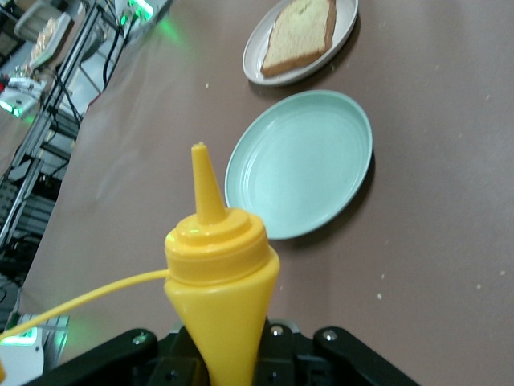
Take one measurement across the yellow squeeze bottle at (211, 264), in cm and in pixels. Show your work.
Actual span ≈ 3.9 cm
Edges: (167, 254), (274, 280)
Span in pixels = √((274 − 167)² + (280 − 254)²) = 110 px
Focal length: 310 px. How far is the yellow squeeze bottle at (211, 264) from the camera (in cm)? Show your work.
Distance = focal length × actual span ÷ span in pixels = 310 × 3.9 ÷ 110 = 11.0 cm
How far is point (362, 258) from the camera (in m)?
0.304
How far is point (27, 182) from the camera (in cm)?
136.8
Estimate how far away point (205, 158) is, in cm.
10.9
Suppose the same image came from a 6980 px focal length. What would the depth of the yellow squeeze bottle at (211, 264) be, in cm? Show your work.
Distance = focal length × actual span ÷ span in pixels = 6980 × 3.9 ÷ 110 = 247.5 cm
